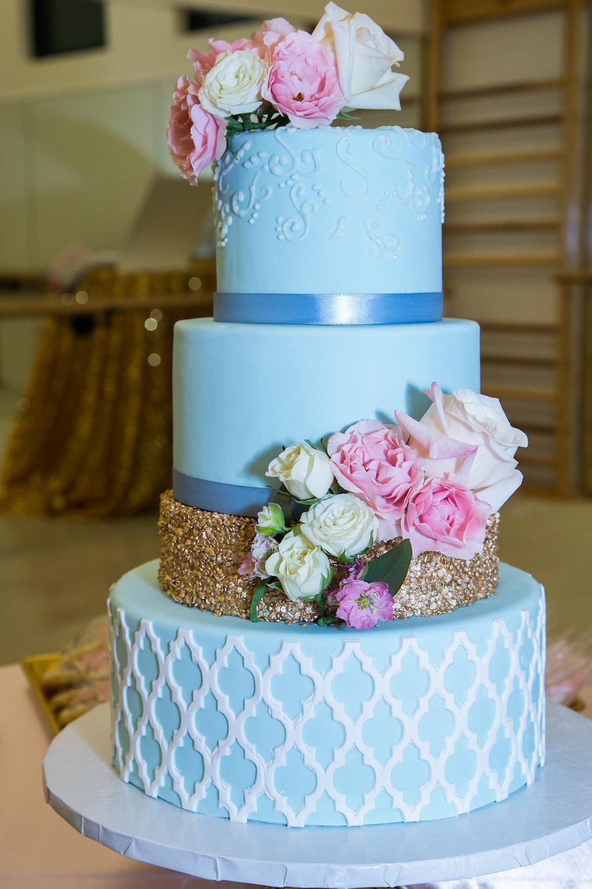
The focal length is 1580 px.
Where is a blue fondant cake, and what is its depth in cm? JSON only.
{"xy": [312, 388], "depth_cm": 105.3}
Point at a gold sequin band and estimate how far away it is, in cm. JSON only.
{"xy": [230, 592], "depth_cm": 108.0}
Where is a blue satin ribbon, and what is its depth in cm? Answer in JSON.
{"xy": [327, 309], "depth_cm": 107.2}
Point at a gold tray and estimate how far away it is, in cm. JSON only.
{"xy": [35, 682], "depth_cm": 155.1}
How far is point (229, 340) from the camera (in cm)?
107.6
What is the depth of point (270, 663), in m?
1.029
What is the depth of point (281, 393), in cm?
105.9
